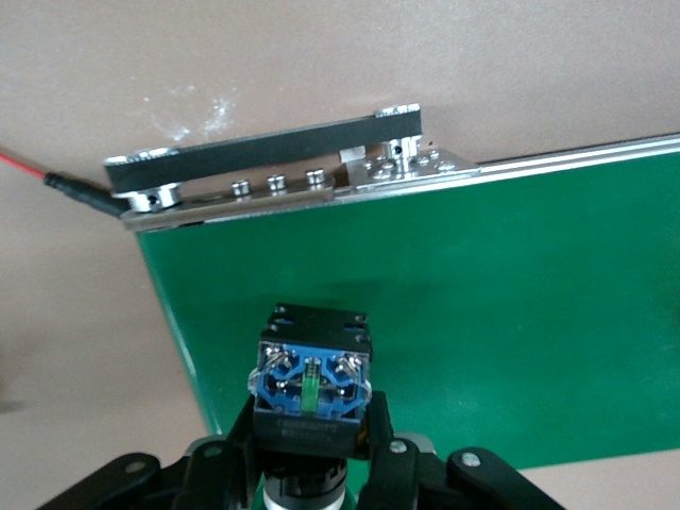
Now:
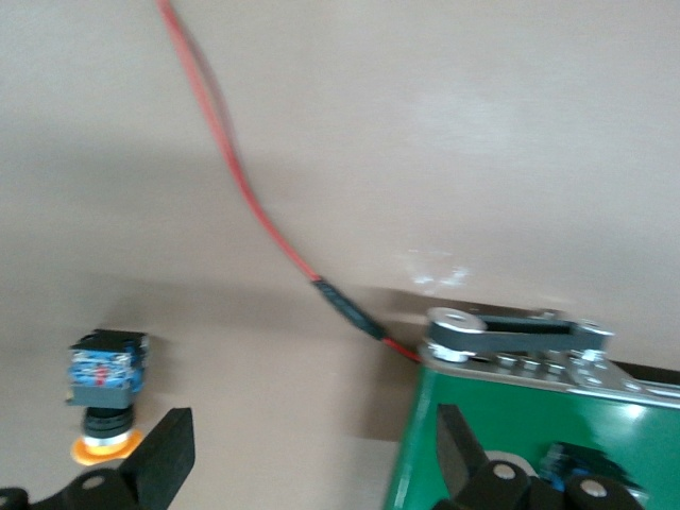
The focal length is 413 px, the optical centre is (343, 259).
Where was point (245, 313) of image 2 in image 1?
[7, 245]
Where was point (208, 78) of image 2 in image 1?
out of view
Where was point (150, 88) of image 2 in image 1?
out of view
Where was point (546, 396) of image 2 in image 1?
[310, 219]
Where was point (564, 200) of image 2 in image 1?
out of view
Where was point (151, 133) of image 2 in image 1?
out of view
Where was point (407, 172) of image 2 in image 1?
out of view
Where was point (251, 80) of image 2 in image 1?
out of view
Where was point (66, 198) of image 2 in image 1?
out of view
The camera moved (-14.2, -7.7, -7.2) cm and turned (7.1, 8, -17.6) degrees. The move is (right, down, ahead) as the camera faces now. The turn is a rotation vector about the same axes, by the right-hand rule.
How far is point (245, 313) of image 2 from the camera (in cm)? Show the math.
Match in image 1: (7, 245)
Lens distortion: small
With the camera's turn undone = (7, 245) rotated by (-7.1, -8, 17.6) degrees = (-80, 174)
Disparity in x = -80 - 245 = -325 px
Pixels from centre = -80 - 343 = -423 px
Depth = (focal length × move right - pixels from centre × move ahead) / disparity = (413 × (-14.2) - (-423) × (-7.2)) / (-325) = (-5864.6 - 3045.6) / (-325) = -8910.2 / (-325) = 27.4 cm
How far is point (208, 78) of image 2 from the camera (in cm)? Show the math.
Match in image 1: out of view, so can't triangulate
Depth by eye ≈ 22.9 cm
